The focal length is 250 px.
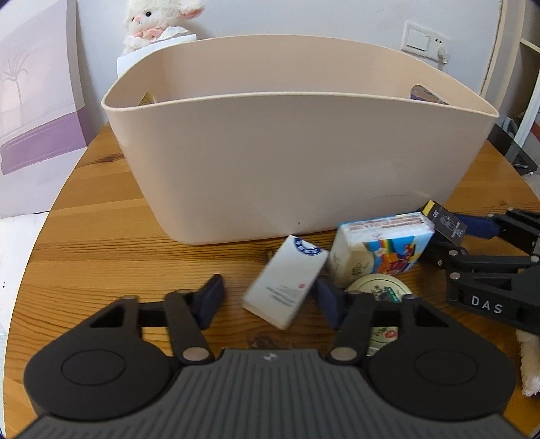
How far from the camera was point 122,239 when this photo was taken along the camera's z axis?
0.618 ft

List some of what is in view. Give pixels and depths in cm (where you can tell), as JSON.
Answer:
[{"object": "beige plastic basket", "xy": [304, 161], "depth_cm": 12.4}, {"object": "wooden table", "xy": [94, 216], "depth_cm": 20.5}, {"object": "pale purple board", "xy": [37, 98]}, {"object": "white box", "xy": [285, 286], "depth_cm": 14.5}, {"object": "round tin", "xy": [378, 292]}, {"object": "colourful tissue pack", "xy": [385, 247], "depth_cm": 13.9}]

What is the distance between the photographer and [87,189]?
0.757 ft

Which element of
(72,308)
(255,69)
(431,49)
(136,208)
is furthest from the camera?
(431,49)

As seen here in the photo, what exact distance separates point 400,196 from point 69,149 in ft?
2.139

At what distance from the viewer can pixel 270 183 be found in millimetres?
133

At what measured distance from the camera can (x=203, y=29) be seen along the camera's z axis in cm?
41.4

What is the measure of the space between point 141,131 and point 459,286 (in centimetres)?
19.6

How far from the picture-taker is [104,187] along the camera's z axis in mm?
232

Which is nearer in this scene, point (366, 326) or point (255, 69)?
point (366, 326)

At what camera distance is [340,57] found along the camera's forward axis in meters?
0.255

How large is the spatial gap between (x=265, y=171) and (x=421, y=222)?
0.106 metres

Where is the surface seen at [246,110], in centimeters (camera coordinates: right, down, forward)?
(-1.0, -4.4, 9.5)

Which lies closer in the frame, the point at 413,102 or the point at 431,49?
the point at 413,102

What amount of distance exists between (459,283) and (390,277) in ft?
0.157

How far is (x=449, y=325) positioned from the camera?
6.4 centimetres

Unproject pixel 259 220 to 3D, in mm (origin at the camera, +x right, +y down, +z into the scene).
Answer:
(-7, 0, 161)

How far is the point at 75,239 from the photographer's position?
7.33 inches
